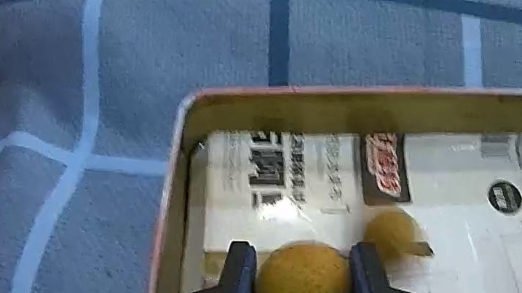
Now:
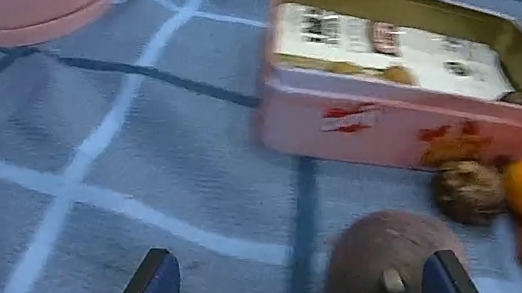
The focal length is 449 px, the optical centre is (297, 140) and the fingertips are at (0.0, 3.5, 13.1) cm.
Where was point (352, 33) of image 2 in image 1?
[330, 167]
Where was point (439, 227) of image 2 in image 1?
out of view
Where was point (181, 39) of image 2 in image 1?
[60, 249]
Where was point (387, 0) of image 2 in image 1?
[383, 103]
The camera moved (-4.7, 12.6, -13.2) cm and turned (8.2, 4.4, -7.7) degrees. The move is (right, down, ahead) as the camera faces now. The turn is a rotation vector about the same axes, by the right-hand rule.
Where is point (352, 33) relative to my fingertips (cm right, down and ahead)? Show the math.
Same point in image 1: (330, 167)
Lens distortion: small
Without the rotation = (330, 167) rotated by (-8.2, -4.4, 7.7) degrees = (287, 234)
Shift in y = 234 - 33 = 201 px
Pixels from centre = 234 - 140 = 94 px
Depth = (focal length · move down - pixels from centre · move ahead) / shift = (449 · 12.6 - 94 · (-13.2)) / 201 = (5657.4 - (-1240.8)) / 201 = 6898.2 / 201 = 34.3 cm
Right of the camera ≈ 4.3 cm
Down from the camera ≈ -8.5 cm
From the fingertips = (right, down, depth) - fingertips = (4.3, -8.5, 34.3) - (0.0, 3.5, 13.1) = (4.3, -12.0, 21.2) cm
Is that point where the fingertips would close? no
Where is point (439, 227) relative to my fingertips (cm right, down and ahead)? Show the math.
Same point in image 1: out of view, so can't triangulate
Estimated depth ≈ 14.4 cm
Right of the camera ≈ 4.8 cm
Down from the camera ≈ 2.9 cm
From the fingertips = (right, down, depth) - fingertips = (4.8, 2.9, 14.4) - (0.0, 3.5, 13.1) = (4.8, -0.6, 1.3) cm
Is that point where the fingertips would close? maybe
